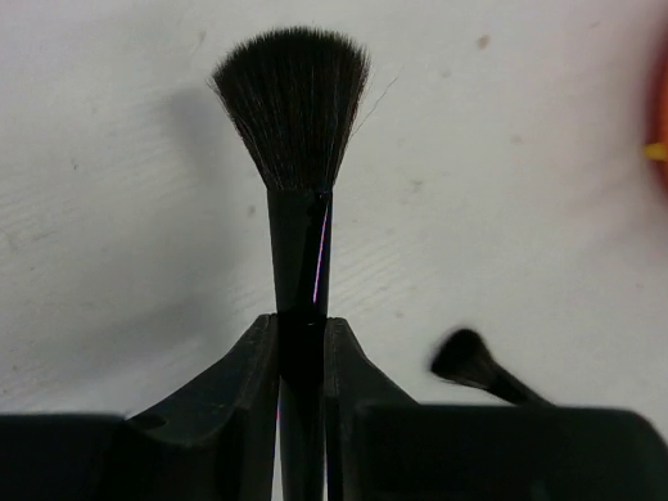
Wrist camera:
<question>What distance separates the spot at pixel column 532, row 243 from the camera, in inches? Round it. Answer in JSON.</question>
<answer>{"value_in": 10}</answer>
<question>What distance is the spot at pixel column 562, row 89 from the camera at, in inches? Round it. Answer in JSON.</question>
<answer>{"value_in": 10}</answer>
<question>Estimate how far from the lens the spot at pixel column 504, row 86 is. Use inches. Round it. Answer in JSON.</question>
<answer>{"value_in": 9}</answer>
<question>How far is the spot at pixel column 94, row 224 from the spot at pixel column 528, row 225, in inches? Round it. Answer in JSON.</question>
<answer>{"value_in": 8}</answer>
